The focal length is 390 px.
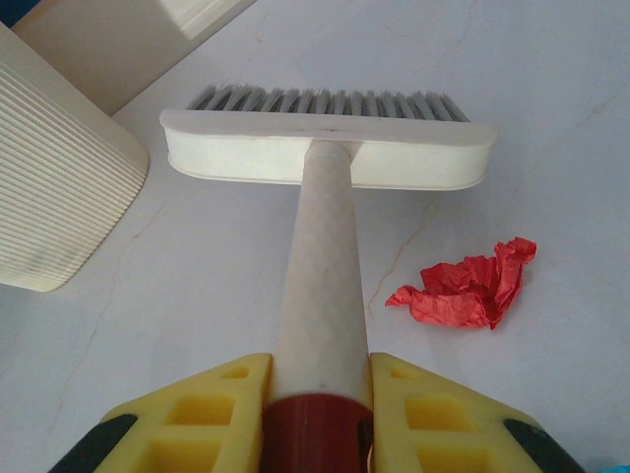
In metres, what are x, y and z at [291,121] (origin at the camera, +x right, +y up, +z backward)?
(-0.009, 0.048, -0.161)

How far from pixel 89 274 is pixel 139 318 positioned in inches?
4.07

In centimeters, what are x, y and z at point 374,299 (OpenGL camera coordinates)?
(3.9, -4.0, -24.8)

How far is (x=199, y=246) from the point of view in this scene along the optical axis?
33.8 centimetres

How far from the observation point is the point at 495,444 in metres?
0.06

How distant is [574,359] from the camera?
7.43 inches

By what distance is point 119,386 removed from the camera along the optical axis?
311 mm

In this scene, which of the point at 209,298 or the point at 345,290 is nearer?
the point at 345,290

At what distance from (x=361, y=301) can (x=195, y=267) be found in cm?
25.6

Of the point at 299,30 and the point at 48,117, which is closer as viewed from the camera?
the point at 48,117

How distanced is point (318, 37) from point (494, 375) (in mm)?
344

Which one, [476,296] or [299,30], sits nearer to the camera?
[476,296]

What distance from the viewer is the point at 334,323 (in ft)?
0.29

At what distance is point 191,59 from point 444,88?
1.104 ft

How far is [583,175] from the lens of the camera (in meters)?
0.22

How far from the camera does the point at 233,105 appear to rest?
186mm

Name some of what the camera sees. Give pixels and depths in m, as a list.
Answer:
- red wad (468, 291): 0.200 m

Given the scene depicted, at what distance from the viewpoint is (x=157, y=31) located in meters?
0.49
